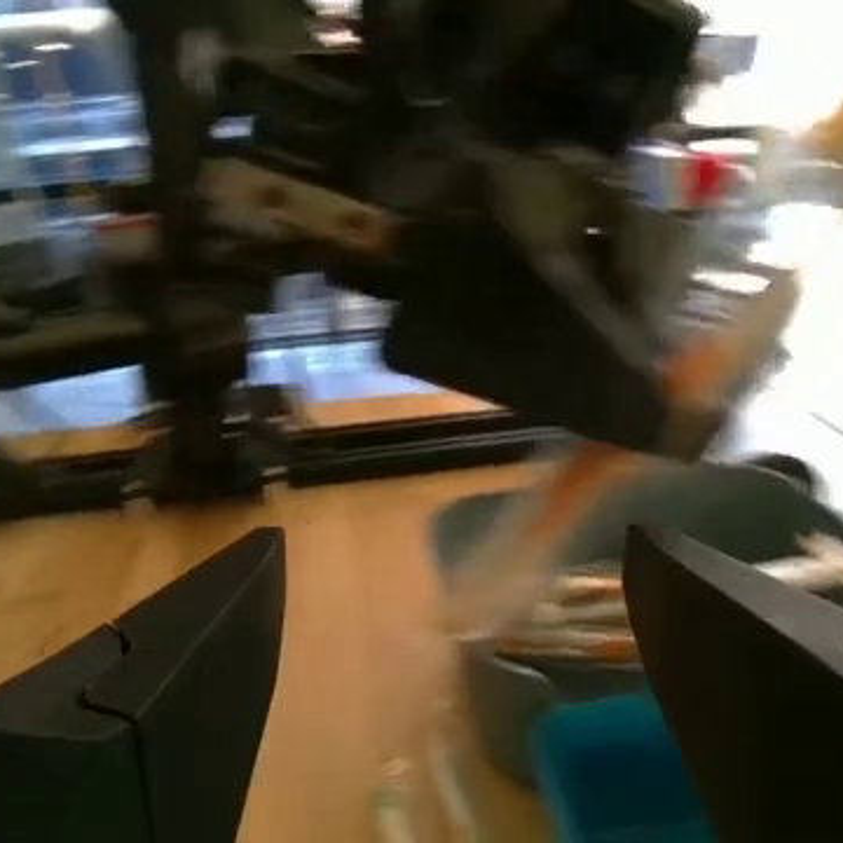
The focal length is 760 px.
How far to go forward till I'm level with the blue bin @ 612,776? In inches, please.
Approximately 5.3 inches.
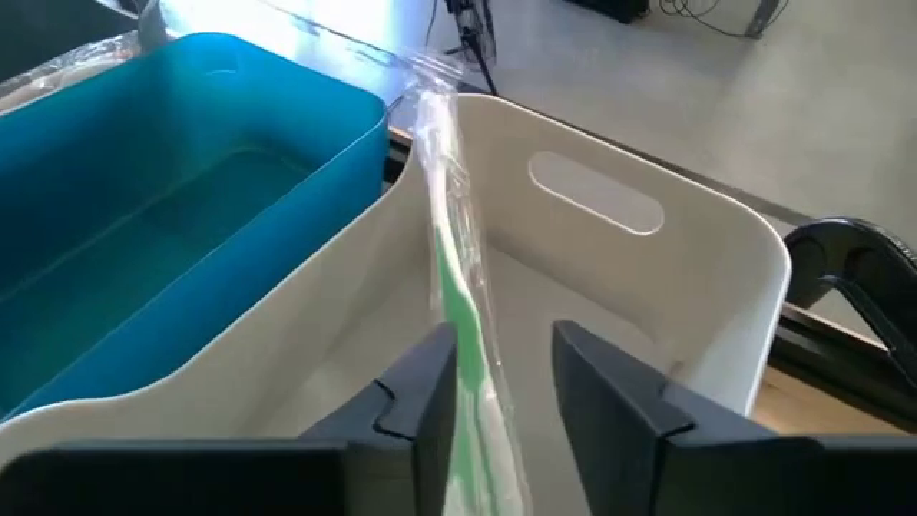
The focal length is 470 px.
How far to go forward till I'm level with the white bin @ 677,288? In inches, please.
Approximately 2.8 inches.
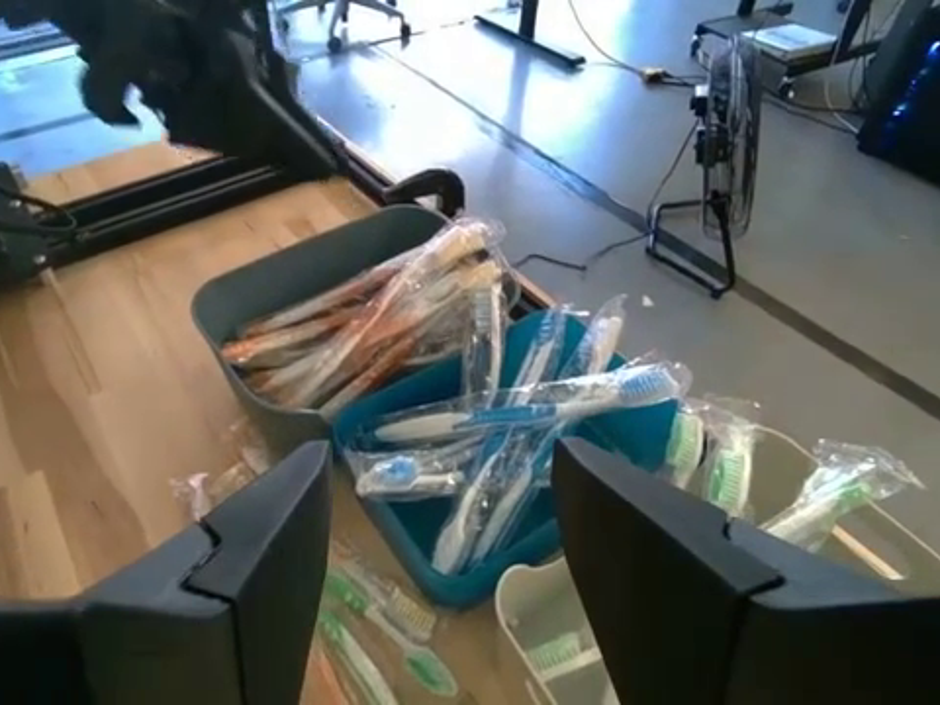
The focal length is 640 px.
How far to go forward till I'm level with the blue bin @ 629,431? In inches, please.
Approximately 9.8 inches.
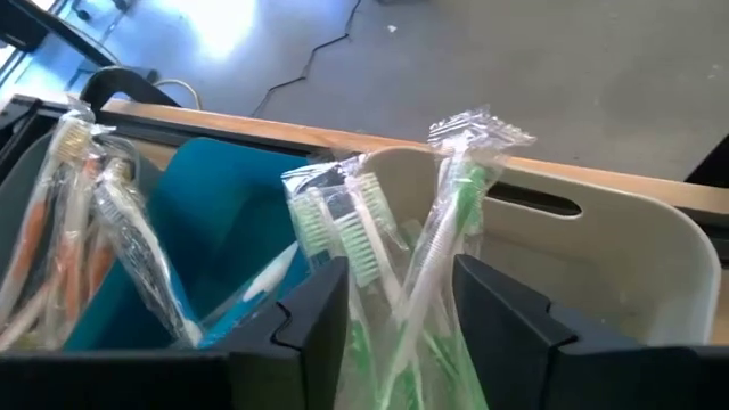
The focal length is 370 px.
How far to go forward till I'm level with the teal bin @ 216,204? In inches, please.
Approximately 6.4 inches.
